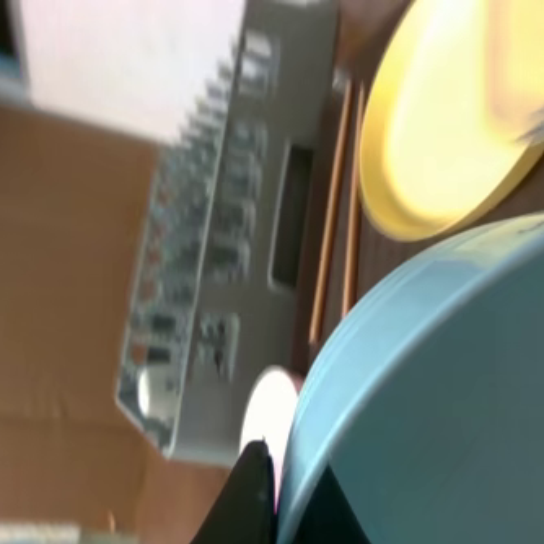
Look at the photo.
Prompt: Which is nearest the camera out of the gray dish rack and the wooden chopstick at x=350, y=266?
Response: the wooden chopstick

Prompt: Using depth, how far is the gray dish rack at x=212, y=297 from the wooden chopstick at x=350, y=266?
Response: 0.138 m

